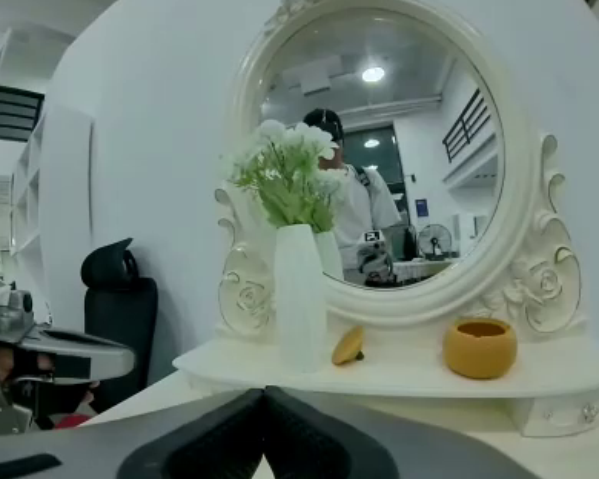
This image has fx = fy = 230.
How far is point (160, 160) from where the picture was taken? 65.4 cm
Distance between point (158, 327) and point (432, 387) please 77.7 cm
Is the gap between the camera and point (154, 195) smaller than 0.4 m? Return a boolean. False
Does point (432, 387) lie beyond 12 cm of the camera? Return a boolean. True
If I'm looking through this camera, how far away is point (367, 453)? 4.8 cm
